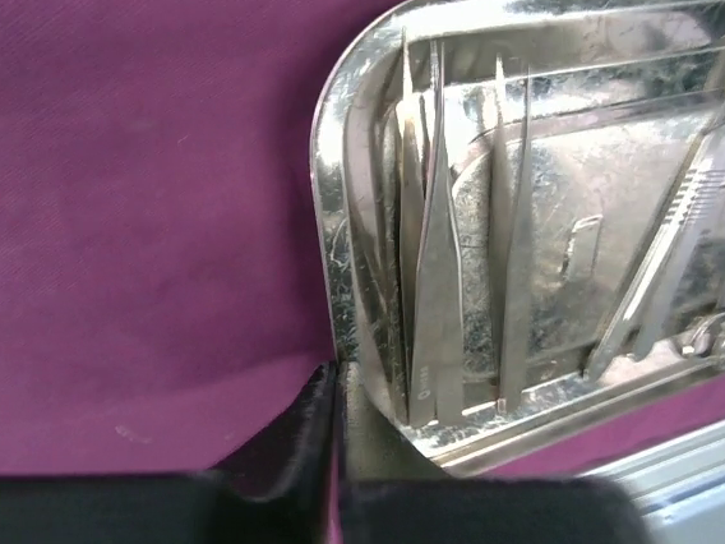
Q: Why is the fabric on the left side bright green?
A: The fabric on the left isn't green; it is a purple or magenta colour.
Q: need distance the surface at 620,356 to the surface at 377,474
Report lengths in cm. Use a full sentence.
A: In the real scene, the surface at 620,356 and the surface at 377,474 are separated by 17.4 centimeters, point to point.
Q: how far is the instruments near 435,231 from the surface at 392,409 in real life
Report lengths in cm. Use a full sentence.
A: Measured in 3D, the distance from the surface at 392,409 to the instruments near 435,231 is 6.8 centimeters.
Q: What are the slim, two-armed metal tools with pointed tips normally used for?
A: They are tweezers, normally used for gripping and picking up small or delicate things.
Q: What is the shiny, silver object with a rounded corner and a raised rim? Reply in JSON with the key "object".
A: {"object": "metal tray"}
